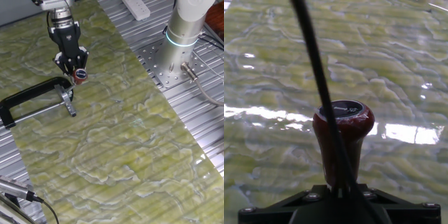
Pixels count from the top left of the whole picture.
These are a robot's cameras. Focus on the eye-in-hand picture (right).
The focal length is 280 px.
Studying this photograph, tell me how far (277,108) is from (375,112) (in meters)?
0.183

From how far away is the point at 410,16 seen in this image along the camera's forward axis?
717 mm

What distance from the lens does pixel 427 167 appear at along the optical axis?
457 millimetres

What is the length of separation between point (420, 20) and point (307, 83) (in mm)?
357

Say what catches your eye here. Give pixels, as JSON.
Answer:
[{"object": "knob", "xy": [343, 130]}, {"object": "thin black cable", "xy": [315, 68]}]

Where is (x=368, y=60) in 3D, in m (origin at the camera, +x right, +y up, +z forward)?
(0.071, 0.112, 0.611)

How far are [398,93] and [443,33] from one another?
9.60 inches

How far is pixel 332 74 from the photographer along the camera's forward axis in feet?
1.901

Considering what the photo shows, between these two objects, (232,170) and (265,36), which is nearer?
(232,170)

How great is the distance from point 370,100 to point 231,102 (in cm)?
26.0

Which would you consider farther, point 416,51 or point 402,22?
point 402,22

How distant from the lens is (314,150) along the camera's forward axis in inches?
18.49

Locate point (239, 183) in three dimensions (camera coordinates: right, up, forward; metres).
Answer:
(-0.146, -0.108, 0.431)

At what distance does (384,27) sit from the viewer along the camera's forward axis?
0.686 meters

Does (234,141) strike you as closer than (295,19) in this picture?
Yes

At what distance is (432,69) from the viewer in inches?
23.66

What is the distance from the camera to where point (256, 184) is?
431 mm

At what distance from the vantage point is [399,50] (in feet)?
2.086
